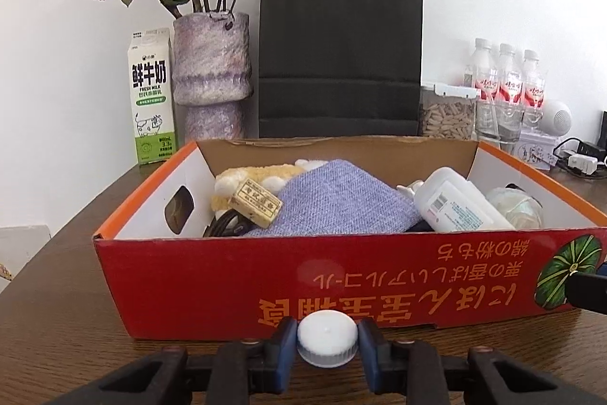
If a report wrongly lists one of the milk carton at [150, 46] or the yellow tag at [261, 206] as the larger, which one does it list?
Answer:
The yellow tag.
Would placing the milk carton at [150, 46] require less free space than placing the yellow tag at [261, 206]?
Answer:
No.
